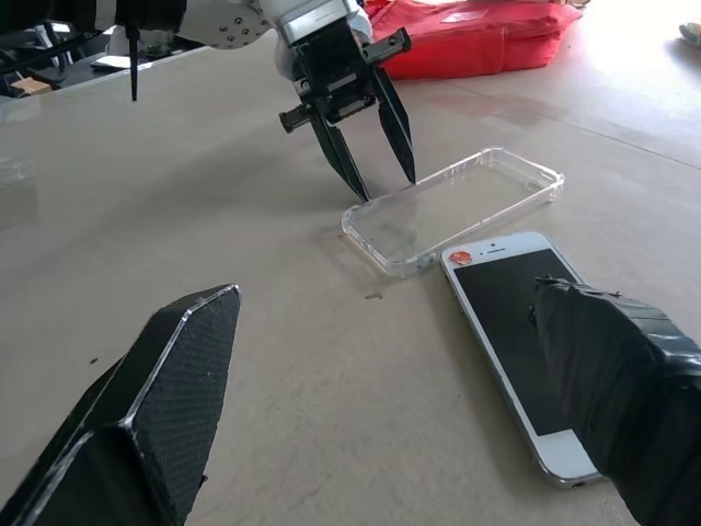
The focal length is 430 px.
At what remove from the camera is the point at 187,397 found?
0.233ft

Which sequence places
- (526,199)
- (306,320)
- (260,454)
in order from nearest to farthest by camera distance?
(260,454) < (306,320) < (526,199)

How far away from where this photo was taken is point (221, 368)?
0.088 m

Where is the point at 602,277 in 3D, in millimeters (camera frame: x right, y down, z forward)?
(118, 7, 198)

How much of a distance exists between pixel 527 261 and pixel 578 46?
0.323 meters

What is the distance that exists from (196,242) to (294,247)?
0.212ft

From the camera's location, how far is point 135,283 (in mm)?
248

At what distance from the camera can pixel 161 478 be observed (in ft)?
0.204

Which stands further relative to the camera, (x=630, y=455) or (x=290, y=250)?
(x=290, y=250)

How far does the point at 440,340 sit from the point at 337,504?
8.0 cm

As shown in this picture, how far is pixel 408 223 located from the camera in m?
0.256

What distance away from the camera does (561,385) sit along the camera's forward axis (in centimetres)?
8.7

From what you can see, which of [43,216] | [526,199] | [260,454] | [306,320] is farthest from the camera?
[43,216]

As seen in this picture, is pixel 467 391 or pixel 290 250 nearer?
pixel 467 391

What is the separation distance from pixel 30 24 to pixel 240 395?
0.783 ft

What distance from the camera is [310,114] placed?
0.273m

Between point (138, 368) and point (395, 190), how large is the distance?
234 mm

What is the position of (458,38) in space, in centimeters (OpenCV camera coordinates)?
(10.0, -19.7, 37.9)

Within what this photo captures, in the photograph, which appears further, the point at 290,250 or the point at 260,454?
the point at 290,250

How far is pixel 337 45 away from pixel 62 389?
0.233 m

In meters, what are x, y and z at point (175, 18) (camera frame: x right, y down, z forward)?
(-0.108, -0.155, 0.272)

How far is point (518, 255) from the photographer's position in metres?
0.215

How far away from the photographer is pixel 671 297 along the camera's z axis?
0.602 feet
